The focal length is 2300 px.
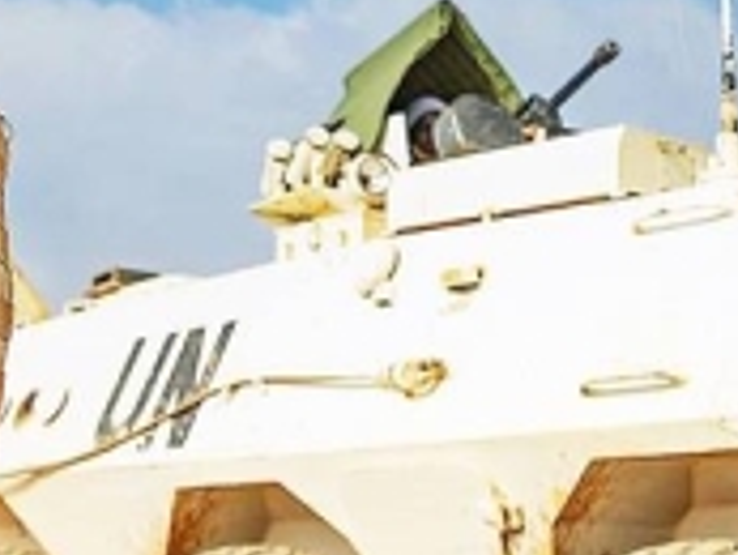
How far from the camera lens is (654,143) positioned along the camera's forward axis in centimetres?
681

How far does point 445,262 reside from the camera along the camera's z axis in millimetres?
6822

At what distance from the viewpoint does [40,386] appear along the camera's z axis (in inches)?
332

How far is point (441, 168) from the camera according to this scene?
7.12m

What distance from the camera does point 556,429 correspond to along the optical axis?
600 centimetres

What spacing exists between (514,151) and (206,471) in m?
1.39

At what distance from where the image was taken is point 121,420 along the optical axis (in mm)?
7750

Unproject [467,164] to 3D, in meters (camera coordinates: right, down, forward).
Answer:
(0.30, -0.35, 7.03)

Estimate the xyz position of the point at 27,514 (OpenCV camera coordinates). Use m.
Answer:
(-1.19, 0.82, 8.01)

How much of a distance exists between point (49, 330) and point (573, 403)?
3.15 m

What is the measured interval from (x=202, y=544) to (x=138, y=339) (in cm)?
85

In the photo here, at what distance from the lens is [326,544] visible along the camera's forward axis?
7.23 meters

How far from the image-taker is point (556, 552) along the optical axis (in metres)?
6.12

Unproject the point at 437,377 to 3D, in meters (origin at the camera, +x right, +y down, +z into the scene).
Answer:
(0.19, 0.28, 6.52)

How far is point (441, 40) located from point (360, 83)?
441 mm

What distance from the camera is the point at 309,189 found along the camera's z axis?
790cm
